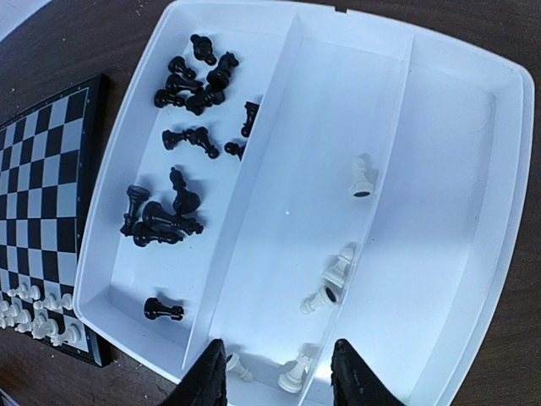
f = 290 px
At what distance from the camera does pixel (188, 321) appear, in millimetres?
198
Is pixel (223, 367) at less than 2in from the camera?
No.
